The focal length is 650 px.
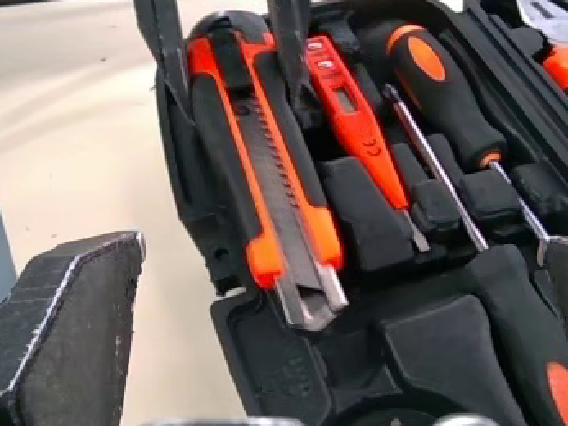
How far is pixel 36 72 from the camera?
1.091ft

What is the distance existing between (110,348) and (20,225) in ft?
0.67

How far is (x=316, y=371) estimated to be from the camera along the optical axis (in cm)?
20.0

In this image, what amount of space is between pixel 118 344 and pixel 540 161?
0.663 ft

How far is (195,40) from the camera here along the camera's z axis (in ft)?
0.88

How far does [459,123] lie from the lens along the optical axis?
0.856ft

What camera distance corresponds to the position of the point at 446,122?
264 mm

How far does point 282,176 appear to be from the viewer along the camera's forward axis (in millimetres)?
228

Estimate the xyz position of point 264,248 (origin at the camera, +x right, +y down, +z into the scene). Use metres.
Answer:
(-0.006, 0.011, 0.207)

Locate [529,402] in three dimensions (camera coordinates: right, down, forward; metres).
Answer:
(0.074, 0.057, 0.192)

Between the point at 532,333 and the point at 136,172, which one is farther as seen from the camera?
the point at 136,172

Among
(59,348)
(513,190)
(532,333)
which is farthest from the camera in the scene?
(513,190)

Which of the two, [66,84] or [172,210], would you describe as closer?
[172,210]

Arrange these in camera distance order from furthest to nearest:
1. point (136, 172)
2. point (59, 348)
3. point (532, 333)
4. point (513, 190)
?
point (136, 172)
point (513, 190)
point (532, 333)
point (59, 348)

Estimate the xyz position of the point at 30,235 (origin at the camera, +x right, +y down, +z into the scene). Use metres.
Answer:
(-0.103, 0.009, 0.267)

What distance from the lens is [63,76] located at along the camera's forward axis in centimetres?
33.0

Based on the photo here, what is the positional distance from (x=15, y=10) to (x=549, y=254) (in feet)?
1.15

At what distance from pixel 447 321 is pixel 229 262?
0.07 meters

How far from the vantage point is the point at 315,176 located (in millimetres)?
228

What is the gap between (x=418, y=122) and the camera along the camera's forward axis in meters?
0.27

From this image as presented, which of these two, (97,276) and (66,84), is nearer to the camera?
(97,276)

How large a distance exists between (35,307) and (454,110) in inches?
8.84

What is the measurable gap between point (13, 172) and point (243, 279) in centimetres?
13.5
